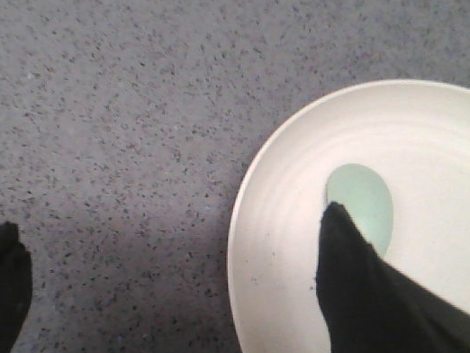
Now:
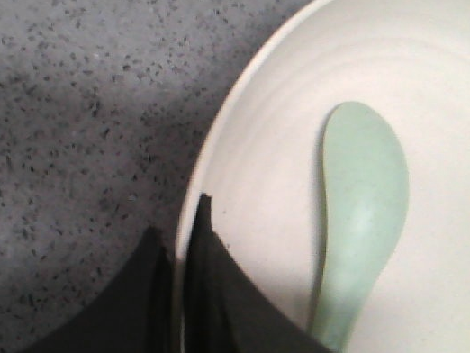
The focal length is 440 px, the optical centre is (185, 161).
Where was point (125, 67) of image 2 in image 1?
[193, 130]
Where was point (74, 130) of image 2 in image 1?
[166, 169]
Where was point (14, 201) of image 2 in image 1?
[136, 214]
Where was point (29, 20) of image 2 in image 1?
[134, 111]
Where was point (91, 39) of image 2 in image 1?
[171, 116]
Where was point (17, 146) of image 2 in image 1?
[134, 182]
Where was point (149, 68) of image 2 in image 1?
[208, 129]
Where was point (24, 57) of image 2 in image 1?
[133, 132]
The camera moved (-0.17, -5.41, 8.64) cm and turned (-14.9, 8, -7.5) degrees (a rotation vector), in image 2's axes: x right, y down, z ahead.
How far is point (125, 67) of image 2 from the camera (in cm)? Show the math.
Match in image 1: (193, 130)
Lens distortion: small
Without the rotation = (193, 130) rotated by (14.9, -8, 7.5) degrees = (142, 7)
Disparity in y = 7 - 67 = -60 px
Pixels from centre = 7 - 161 = -154 px
Depth = (focal length * move down - pixels from centre * move ahead) / disparity = (440 * (-5.41) - (-154) * 8.64) / (-60) = (-2380.4 - (-1330.56)) / (-60) = -1049.84 / (-60) = 17.5 cm
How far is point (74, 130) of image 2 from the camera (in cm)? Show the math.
Match in image 1: (166, 169)
Lens distortion: small
Without the rotation = (166, 169) rotated by (14.9, -8, 7.5) degrees = (109, 45)
Disparity in y = 45 - 130 = -85 px
Pixels from centre = 45 - 161 = -116 px
Depth = (focal length * move down - pixels from centre * move ahead) / disparity = (440 * (-5.41) - (-116) * 8.64) / (-85) = (-2380.4 - (-1002.24)) / (-85) = -1378.16 / (-85) = 16.2 cm
